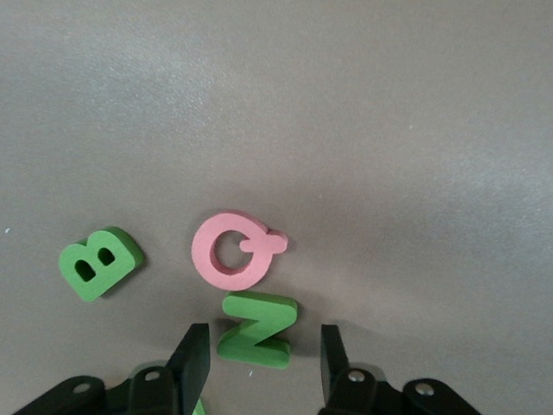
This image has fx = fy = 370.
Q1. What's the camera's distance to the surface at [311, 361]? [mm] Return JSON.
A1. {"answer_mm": 165}

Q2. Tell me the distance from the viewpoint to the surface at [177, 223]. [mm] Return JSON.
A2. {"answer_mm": 162}

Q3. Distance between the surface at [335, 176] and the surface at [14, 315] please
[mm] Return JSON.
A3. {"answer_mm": 161}

